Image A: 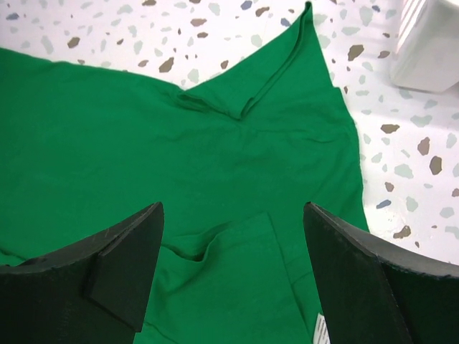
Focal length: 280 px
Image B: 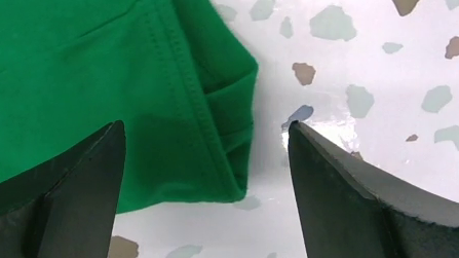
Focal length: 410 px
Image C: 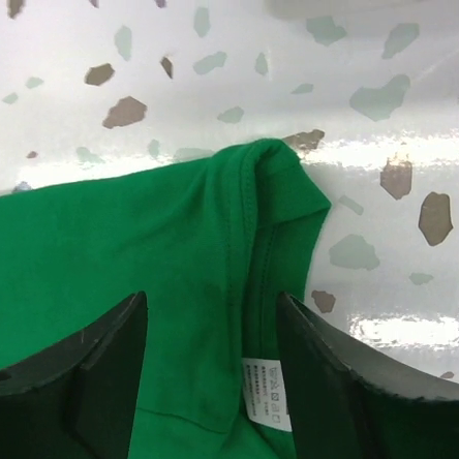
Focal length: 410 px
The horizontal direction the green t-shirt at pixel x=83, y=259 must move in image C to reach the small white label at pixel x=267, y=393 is right.
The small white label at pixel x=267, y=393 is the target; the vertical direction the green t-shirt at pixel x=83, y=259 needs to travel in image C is down.
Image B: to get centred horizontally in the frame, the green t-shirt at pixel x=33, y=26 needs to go right.
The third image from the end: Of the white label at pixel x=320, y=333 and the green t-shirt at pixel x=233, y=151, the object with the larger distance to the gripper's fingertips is the white label.
